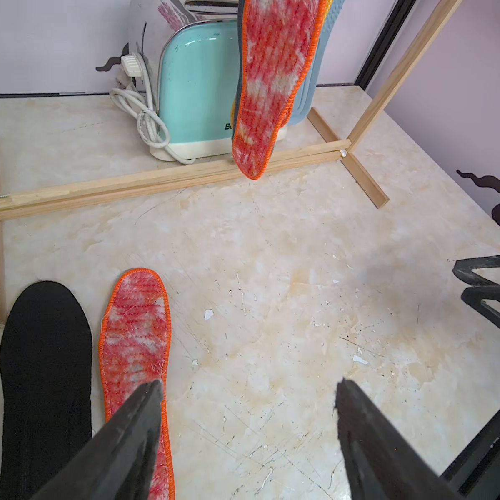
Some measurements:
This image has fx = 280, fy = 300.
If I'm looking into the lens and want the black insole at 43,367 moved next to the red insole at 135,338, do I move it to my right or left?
left
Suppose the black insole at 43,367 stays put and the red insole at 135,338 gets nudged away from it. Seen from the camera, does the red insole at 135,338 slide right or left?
right
